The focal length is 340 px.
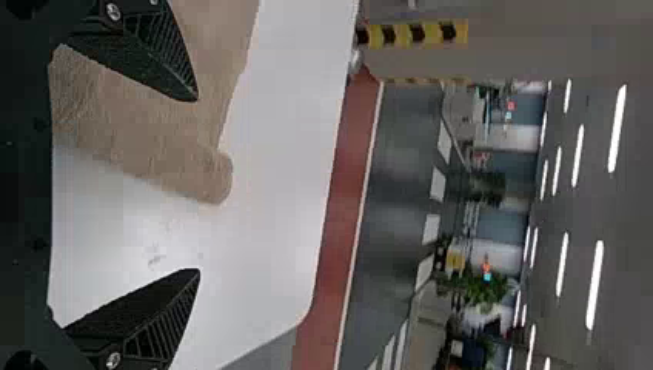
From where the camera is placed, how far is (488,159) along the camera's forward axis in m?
13.16

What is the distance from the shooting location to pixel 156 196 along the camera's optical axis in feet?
0.93

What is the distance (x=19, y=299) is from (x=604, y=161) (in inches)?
291.36

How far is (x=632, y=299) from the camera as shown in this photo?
3944mm

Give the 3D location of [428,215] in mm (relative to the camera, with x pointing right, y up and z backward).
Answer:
(1913, -619, -6576)

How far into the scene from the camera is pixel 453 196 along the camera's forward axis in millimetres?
9756

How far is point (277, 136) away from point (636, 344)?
5.11 metres

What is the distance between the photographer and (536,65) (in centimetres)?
222.3

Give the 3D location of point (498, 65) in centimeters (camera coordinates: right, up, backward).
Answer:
(116.7, 82.7, -232.7)

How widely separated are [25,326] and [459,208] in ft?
40.00

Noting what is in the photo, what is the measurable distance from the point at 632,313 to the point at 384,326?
9.520ft

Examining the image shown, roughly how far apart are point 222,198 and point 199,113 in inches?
3.37

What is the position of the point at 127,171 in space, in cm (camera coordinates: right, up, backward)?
(-15.7, 0.9, -25.4)

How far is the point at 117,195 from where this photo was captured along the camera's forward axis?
25.3 centimetres

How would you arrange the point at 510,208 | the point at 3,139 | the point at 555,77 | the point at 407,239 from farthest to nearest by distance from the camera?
the point at 510,208 → the point at 407,239 → the point at 555,77 → the point at 3,139

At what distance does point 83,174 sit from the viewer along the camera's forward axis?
230mm

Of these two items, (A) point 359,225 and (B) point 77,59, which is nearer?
(B) point 77,59

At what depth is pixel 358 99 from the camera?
269.9 cm

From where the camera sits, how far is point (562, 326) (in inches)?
258.45

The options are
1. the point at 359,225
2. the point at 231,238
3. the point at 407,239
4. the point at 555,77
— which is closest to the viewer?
the point at 231,238

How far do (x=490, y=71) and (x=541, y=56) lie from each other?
37.7cm

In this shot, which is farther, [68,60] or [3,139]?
[68,60]

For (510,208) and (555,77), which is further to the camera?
(510,208)
